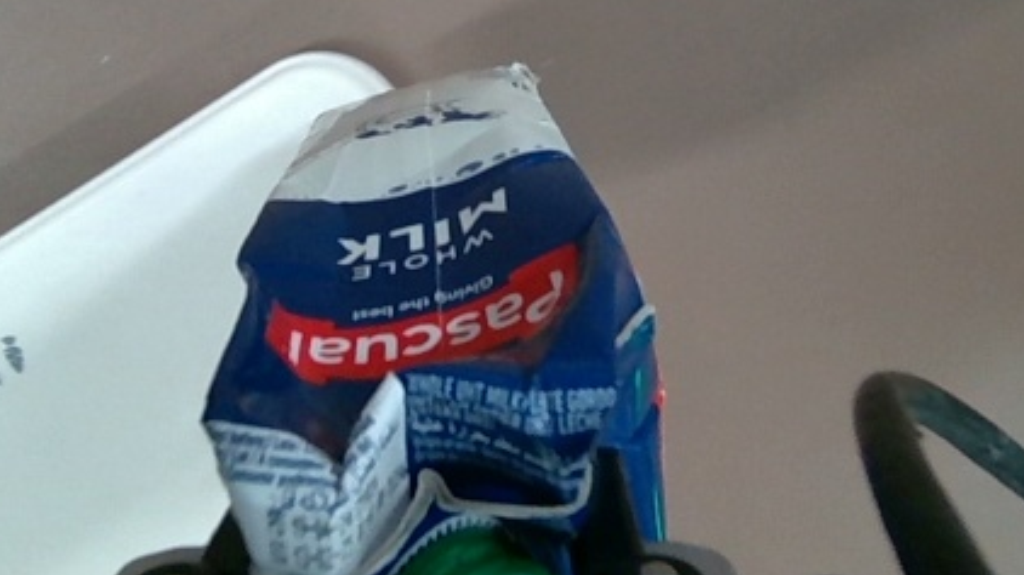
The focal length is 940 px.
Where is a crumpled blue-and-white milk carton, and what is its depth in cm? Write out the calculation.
Location: (435, 367)
Endpoints: (220, 475), (652, 353)
Apparent span = sqrt((652 - 220)^2 + (475 - 353)^2) = 449 px
Actual span: about 5.8 cm
Depth = focal length * actual span / apparent span = 940 * 5.8 / 449 = 12.1 cm
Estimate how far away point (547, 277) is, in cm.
13.3
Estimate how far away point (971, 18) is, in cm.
39.9
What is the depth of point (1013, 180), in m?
0.421
